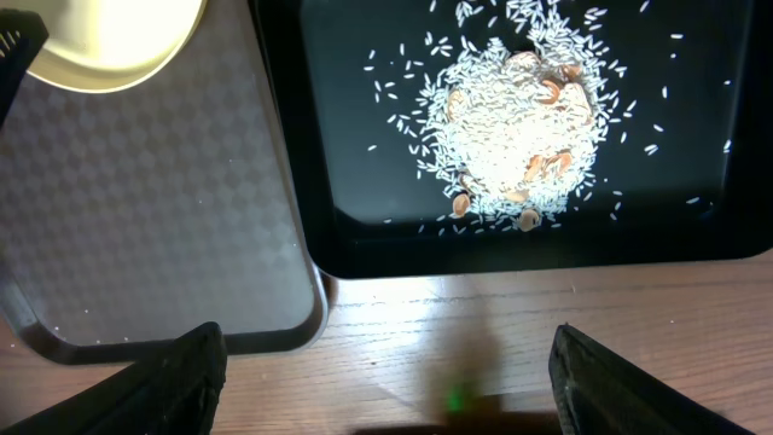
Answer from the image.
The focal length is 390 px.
Estimate the sideways and vertical offset of the yellow plate at pixel (116, 38) from the gripper's line of sight.
Left by 18.1 cm, then up by 7.1 cm.
How far ahead, along the approach direction, is the black tray at pixel (358, 187) from the gripper fingers?
18.4 cm.
Sideways, where's the black tray at pixel (358, 187) compared to the fingertips?
Left by 1.8 cm.
